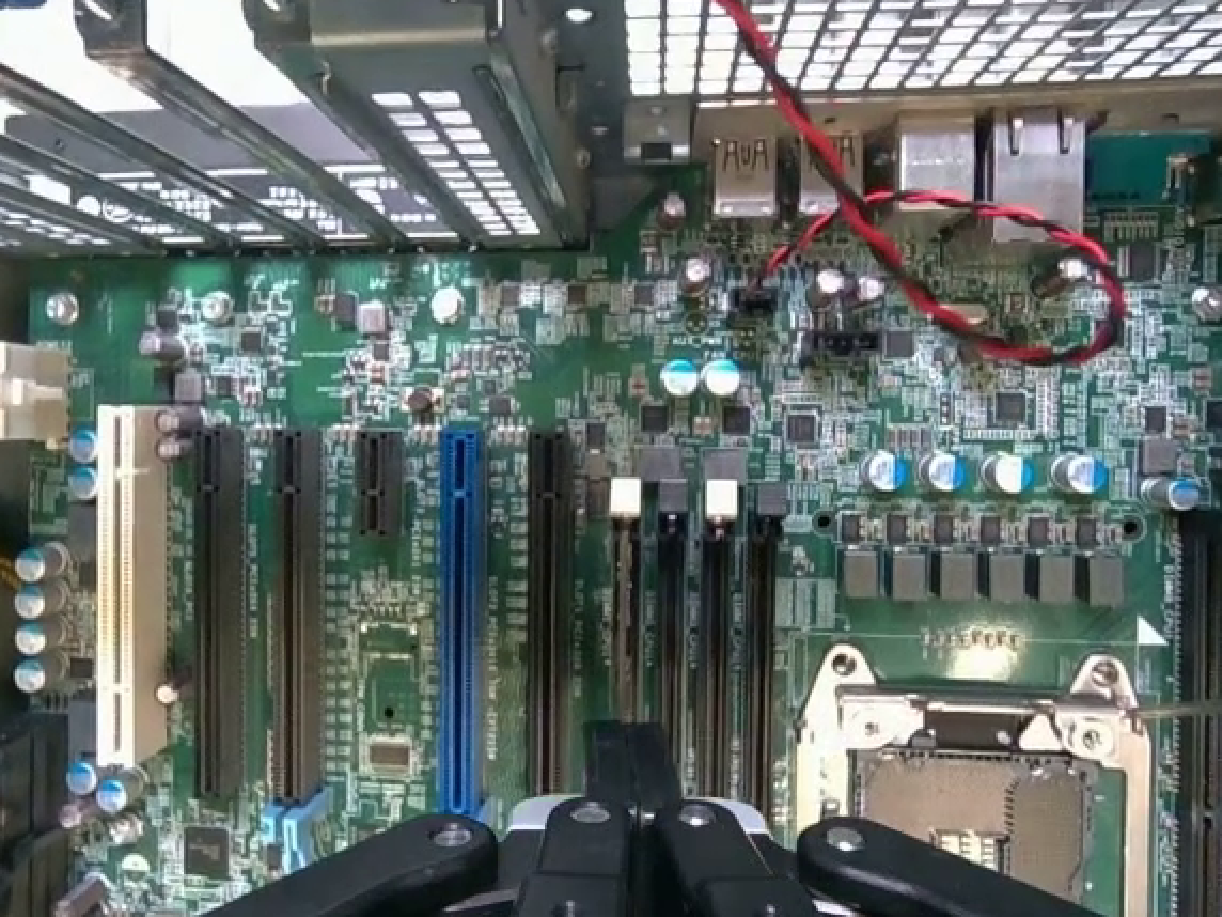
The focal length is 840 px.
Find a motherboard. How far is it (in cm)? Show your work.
Location: (396, 518)
Edge pixels: (34, 535), (1180, 533)
Size in pixels = √((1180 − 34)² + (535 − 533)²) = 1146 px
True size ≈ 27.4 cm
Distance = focal length × true size ÷ size in pixels = 840 × 27.4 ÷ 1146 = 20.1 cm
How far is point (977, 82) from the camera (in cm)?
15.1
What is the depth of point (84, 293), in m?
0.213
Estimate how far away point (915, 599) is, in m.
0.185
